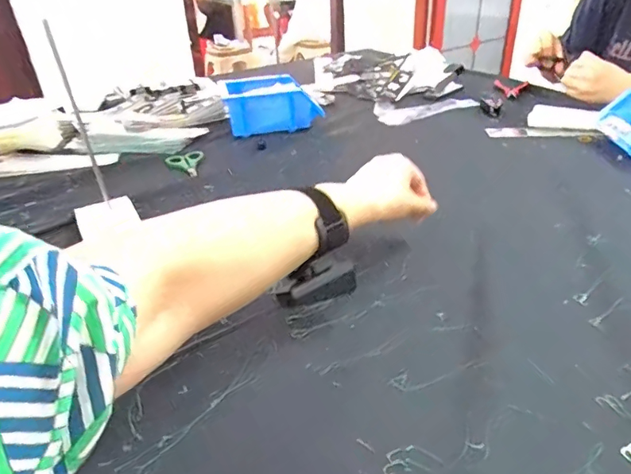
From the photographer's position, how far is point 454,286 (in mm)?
481

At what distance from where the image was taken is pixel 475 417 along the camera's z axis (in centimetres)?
34.6

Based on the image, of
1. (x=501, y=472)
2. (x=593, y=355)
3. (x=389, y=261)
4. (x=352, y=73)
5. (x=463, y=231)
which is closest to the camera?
(x=501, y=472)

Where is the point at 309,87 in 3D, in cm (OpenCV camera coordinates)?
(-1.4, -35.9, 114.3)

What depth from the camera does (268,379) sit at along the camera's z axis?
15.32 inches

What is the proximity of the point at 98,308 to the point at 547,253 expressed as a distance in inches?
18.62

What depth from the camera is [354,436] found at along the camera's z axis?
0.346 m

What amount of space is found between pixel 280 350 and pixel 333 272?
82 millimetres

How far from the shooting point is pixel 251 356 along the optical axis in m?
0.403

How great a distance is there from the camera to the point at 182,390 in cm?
38.5

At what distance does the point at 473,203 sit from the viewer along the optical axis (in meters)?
0.642

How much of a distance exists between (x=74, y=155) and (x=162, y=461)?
0.672 metres

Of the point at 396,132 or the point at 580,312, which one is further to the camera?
the point at 396,132

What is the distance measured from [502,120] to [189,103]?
2.112 ft

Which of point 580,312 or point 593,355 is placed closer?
point 593,355

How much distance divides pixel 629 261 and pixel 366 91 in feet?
2.304

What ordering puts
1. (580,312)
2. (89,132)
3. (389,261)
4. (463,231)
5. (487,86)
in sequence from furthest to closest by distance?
(487,86)
(89,132)
(463,231)
(389,261)
(580,312)

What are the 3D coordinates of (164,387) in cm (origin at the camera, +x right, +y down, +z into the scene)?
(-12.3, 12.2, 38.6)

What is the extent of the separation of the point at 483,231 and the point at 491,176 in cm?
15.6

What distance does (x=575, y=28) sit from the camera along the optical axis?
3.653 feet

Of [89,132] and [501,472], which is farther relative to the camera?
[89,132]

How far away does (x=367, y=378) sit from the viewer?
38.9 cm

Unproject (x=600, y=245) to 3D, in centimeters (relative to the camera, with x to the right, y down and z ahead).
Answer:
(31.3, 0.9, 52.2)
